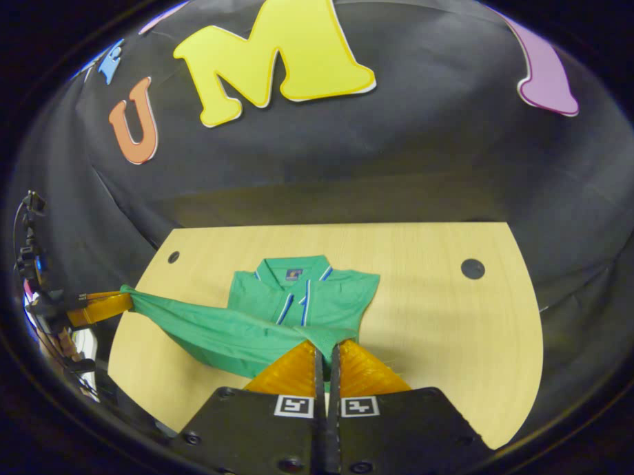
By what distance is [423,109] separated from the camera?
250 mm

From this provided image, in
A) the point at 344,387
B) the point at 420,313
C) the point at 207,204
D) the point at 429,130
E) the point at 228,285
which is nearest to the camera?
the point at 344,387

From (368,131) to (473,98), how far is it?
0.19m

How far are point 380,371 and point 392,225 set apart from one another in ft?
1.60

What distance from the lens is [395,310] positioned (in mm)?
368

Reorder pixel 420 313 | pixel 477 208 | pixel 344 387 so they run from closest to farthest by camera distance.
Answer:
1. pixel 344 387
2. pixel 420 313
3. pixel 477 208

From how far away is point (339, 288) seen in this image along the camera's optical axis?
16.81 inches

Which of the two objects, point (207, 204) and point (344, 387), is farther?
point (207, 204)

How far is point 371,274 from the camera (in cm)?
43.6

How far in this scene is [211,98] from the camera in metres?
0.31

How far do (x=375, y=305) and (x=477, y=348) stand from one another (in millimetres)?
219

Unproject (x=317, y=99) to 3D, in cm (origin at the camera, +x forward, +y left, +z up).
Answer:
(28.5, 0.4, 24.7)

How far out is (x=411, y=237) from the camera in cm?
48.9

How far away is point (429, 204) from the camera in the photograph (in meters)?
0.43

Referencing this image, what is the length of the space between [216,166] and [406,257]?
1.600 feet

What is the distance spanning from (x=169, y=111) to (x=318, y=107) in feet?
1.17

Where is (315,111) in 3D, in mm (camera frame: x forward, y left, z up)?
(304, 5, 232)

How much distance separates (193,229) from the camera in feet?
2.41

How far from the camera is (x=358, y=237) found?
0.53 metres

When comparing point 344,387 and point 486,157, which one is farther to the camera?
point 486,157

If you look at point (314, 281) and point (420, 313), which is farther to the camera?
point (314, 281)

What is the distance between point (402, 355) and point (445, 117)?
44.0cm

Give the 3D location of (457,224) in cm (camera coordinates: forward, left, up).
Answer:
(48.0, -35.4, 3.9)
